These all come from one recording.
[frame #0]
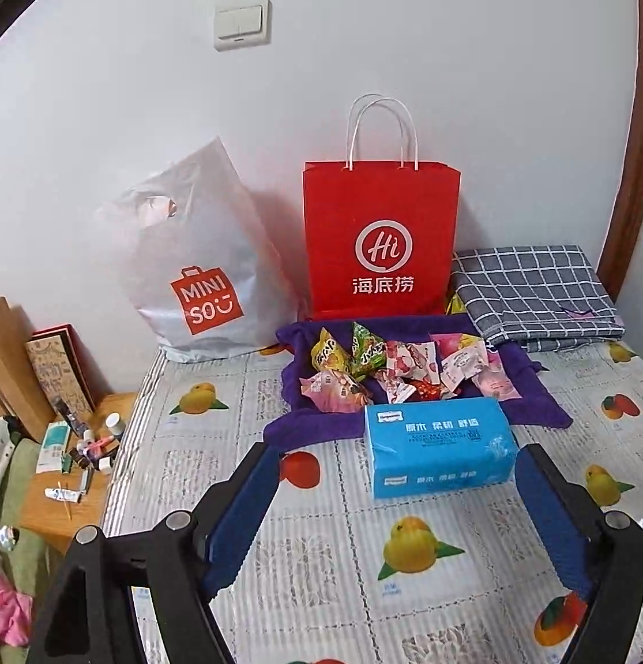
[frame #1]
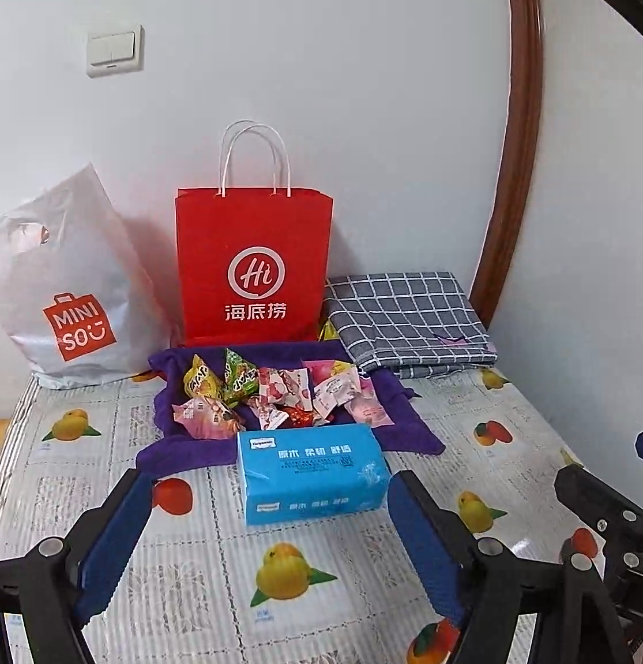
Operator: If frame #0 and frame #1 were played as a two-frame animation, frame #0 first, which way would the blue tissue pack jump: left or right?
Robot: Left.
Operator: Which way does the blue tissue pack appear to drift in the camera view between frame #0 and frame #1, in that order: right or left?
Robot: Left.
